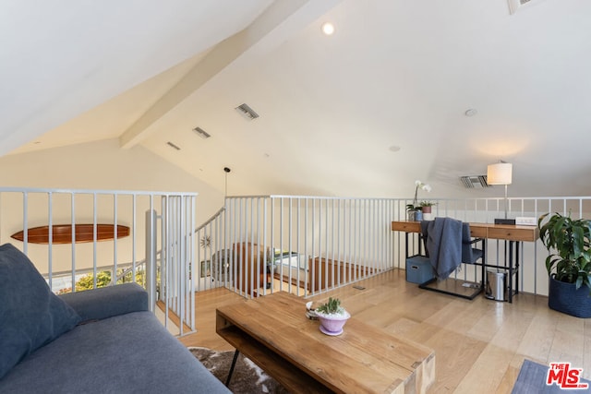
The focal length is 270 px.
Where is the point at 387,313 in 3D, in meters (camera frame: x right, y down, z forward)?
(0.86, 1.08, 2.53)

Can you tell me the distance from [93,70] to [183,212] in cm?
111

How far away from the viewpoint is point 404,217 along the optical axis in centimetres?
507

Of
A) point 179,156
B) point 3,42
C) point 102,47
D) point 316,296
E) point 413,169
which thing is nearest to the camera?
point 3,42

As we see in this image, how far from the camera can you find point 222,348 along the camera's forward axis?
6.48 feet

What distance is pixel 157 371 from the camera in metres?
0.96

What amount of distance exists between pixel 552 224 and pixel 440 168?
1593mm

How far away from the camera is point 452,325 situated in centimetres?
227

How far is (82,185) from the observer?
6.14 m

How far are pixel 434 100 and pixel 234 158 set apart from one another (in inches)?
169

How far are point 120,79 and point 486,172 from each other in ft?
14.0

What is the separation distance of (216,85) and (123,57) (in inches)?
67.3

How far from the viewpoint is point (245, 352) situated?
134 cm

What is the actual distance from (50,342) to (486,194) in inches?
193

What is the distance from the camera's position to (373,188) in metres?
5.11

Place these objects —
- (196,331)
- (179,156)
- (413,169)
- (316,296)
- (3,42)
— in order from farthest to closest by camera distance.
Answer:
(179,156) > (413,169) > (316,296) > (196,331) > (3,42)

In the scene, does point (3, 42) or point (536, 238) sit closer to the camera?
point (3, 42)

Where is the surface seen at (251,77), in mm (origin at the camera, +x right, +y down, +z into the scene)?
(-570, -1548, 3525)

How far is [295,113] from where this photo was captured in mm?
3887

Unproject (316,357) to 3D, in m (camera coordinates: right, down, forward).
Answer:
(0.08, 0.64, 1.07)

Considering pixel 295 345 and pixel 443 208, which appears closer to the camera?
pixel 295 345

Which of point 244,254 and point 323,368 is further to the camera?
point 244,254

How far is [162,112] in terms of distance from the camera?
4.28 m
